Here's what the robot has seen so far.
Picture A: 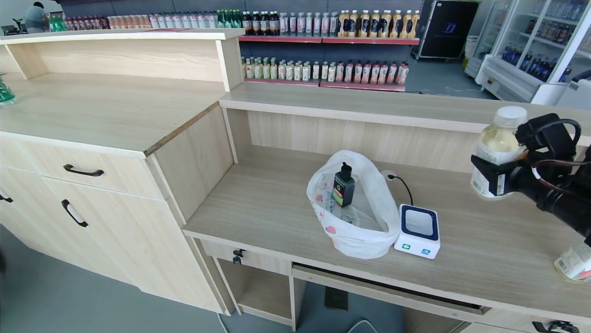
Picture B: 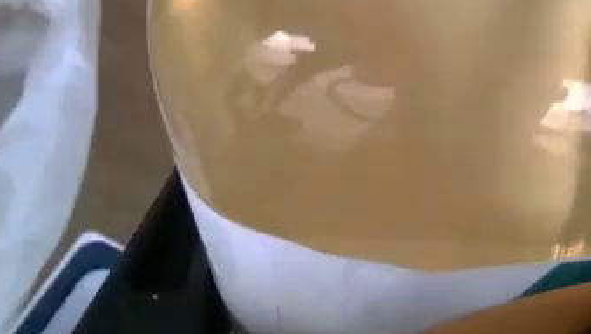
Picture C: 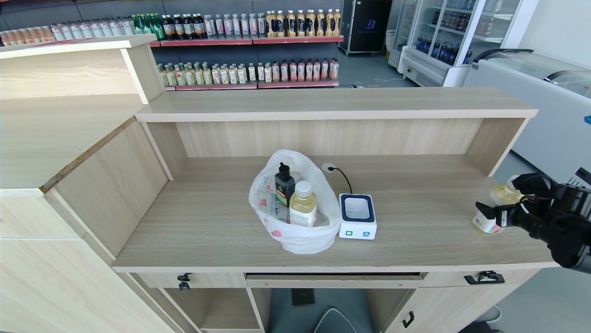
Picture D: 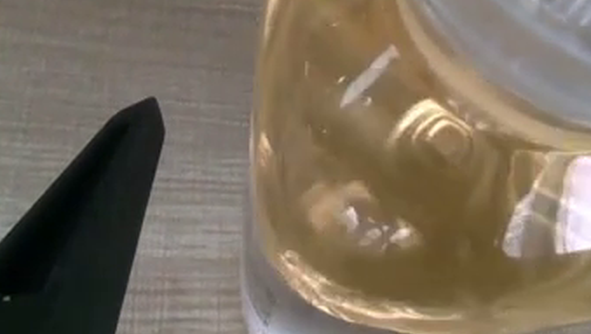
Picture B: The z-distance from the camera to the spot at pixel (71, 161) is 0.357 metres.
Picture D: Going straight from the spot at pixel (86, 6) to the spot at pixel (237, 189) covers 0.097 metres.
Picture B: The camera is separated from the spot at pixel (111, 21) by 0.510 metres.
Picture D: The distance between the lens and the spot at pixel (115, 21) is 0.230 metres.
